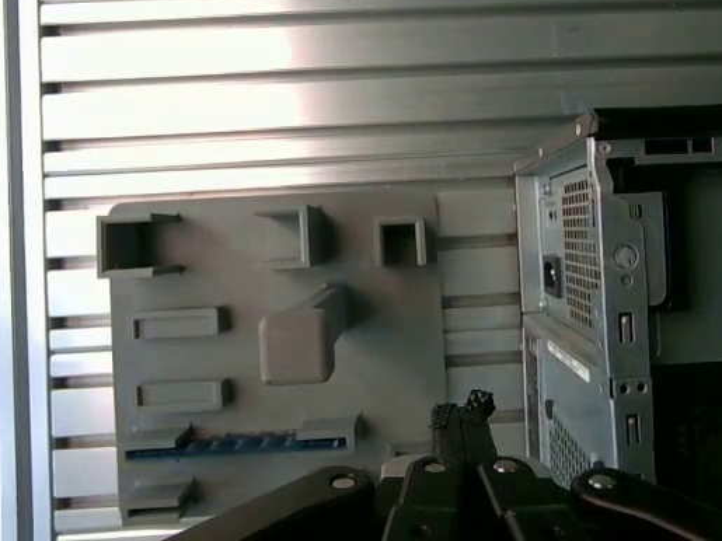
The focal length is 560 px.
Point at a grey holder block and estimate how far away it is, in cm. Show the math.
Pixel: (296, 338)
Edge pixels: (302, 304), (306, 383)
Size in pixels = √((306 − 302)² + (383 − 304)²) = 79 px
True size ≈ 3.2 cm
Distance from the camera = focal length × true size / size in pixels = 560 × 3.2 / 79 = 22.7 cm
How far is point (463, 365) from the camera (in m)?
0.38
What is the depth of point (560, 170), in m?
0.31
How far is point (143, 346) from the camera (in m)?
0.36
